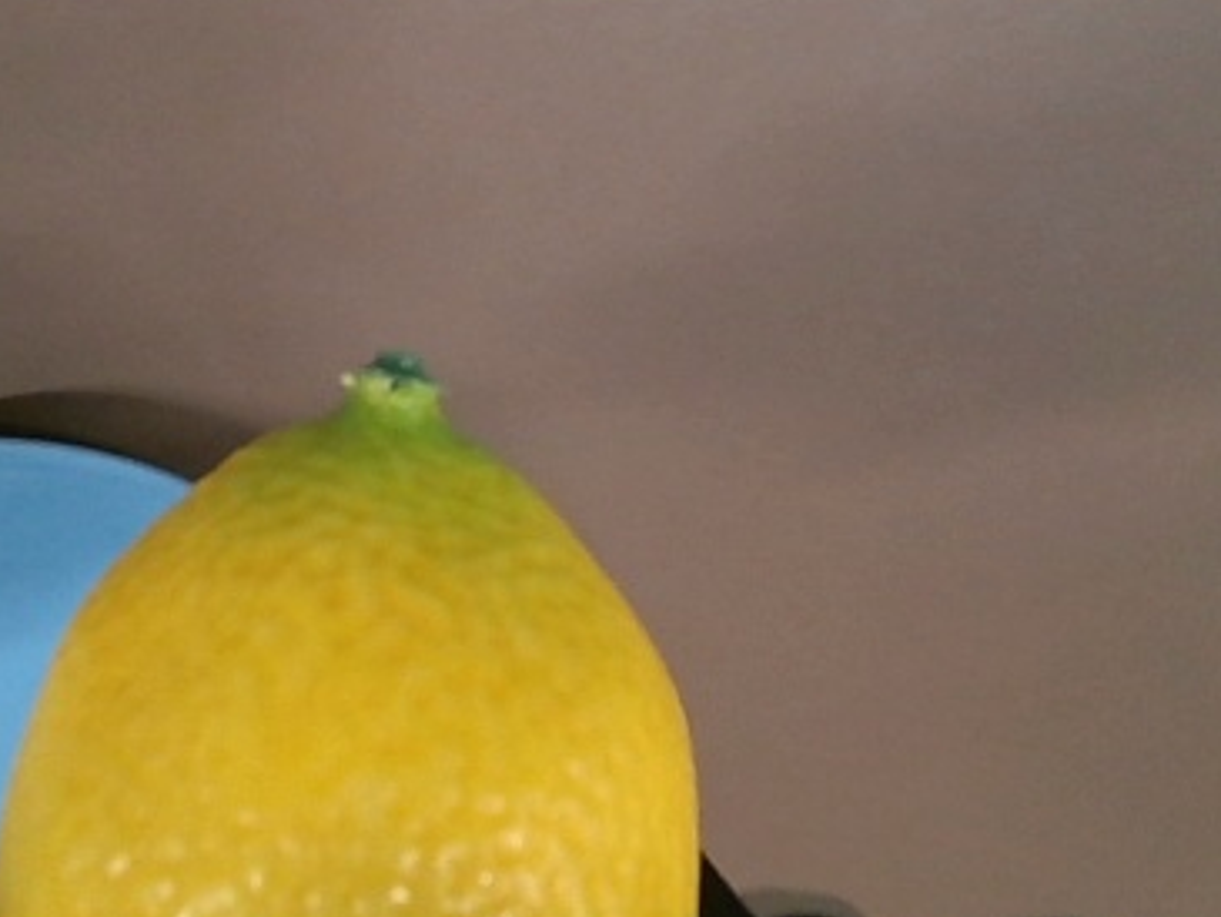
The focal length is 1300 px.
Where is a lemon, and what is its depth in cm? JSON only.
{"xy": [342, 858], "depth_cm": 8.6}
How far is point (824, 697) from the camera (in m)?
0.344
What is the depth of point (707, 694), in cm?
34.0
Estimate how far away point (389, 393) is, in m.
0.115
